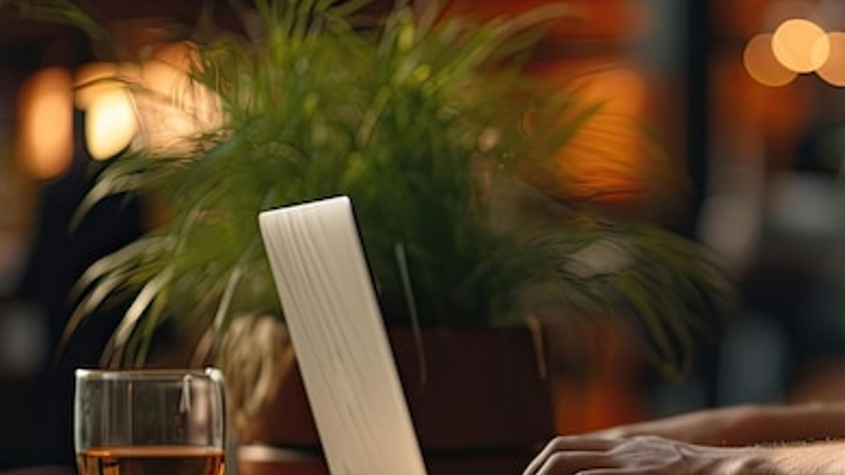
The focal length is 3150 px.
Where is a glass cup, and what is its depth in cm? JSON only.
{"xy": [150, 448], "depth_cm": 174.1}
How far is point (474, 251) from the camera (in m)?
1.90
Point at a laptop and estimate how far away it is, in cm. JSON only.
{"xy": [403, 473], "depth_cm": 154.8}
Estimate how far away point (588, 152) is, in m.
1.98
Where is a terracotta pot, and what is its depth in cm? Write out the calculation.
Position in the image: (446, 413)
Endpoints: (238, 456), (550, 394)
Apparent span = √((550 - 238)² + (456 - 394)²) = 318 px
True span ≈ 19.0 cm
Distance from the camera = focal length · true span / apparent span = 3150 · 19.0 / 318 = 188.2 cm
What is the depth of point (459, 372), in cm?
188.0
